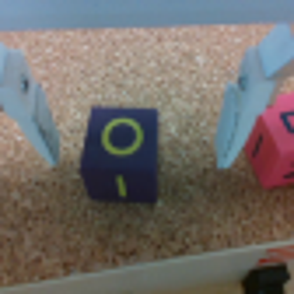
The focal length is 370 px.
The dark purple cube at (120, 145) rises 3.6 centimeters from the tabletop.
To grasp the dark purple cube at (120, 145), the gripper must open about 3.3 centimeters.
